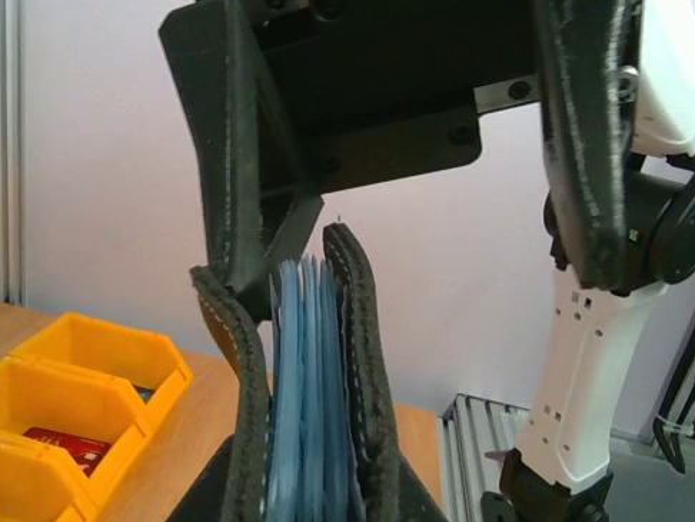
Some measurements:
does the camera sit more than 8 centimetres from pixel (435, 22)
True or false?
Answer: True.
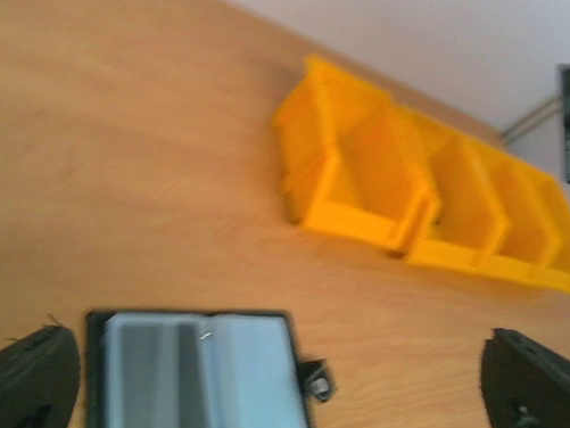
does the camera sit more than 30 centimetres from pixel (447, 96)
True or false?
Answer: True.
